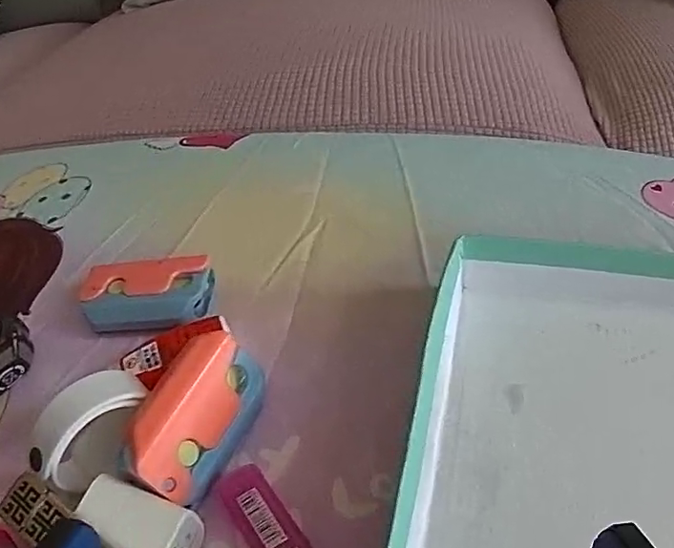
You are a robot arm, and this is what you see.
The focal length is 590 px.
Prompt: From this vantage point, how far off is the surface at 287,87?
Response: Approximately 50.0 centimeters.

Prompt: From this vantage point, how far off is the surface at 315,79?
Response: Approximately 50.3 centimeters.

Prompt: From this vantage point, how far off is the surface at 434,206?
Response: Approximately 32.9 centimeters.

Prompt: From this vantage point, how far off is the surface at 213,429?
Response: Approximately 22.0 centimeters.

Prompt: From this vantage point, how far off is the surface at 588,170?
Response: Approximately 34.9 centimeters.

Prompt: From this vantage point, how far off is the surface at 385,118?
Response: Approximately 44.9 centimeters.

